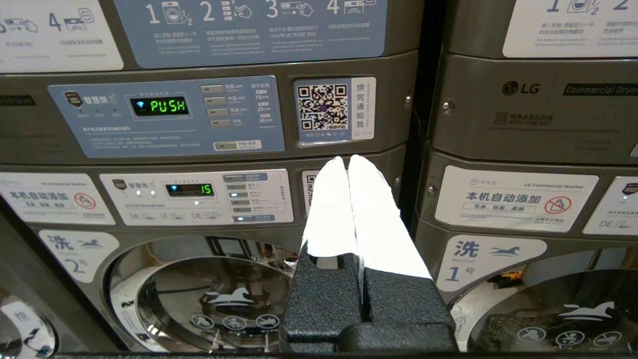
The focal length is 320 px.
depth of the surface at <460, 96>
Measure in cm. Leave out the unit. 39.1
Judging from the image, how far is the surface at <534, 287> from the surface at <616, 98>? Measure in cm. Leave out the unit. 35.7
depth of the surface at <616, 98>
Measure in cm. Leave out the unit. 35.3
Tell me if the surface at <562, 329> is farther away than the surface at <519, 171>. Yep.
